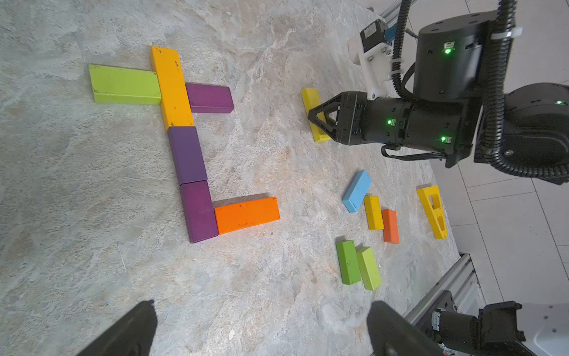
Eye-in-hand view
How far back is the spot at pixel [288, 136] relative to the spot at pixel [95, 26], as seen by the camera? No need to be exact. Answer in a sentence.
In this image, the spot at pixel [288, 136] is behind the spot at pixel [95, 26] by roughly 5in.
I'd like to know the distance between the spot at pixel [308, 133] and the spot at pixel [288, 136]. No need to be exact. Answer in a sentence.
Measured point to point, the spot at pixel [308, 133] and the spot at pixel [288, 136] are 2in apart.
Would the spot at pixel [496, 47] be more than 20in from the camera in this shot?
no
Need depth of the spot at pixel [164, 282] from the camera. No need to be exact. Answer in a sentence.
The spot at pixel [164, 282] sits 8in from the camera.
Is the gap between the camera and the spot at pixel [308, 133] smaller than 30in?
yes
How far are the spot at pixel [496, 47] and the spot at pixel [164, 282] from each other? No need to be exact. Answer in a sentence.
The straight-line distance between the spot at pixel [496, 47] and the spot at pixel [164, 282] is 15in.
